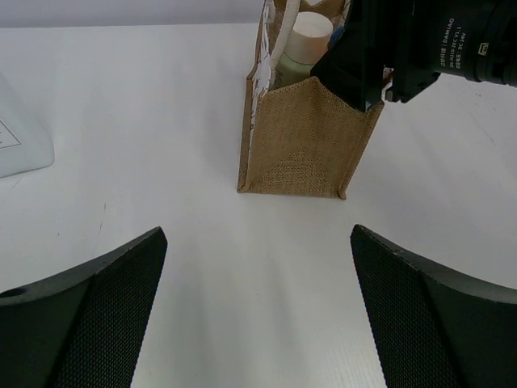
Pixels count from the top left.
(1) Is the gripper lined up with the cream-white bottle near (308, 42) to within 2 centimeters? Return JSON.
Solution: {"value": false}
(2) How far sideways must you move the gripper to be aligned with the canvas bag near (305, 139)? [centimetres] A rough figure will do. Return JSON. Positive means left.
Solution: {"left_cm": -5}
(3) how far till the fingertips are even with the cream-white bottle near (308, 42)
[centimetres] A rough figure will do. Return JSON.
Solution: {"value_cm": 25}
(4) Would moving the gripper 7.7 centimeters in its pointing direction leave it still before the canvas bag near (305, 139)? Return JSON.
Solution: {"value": true}
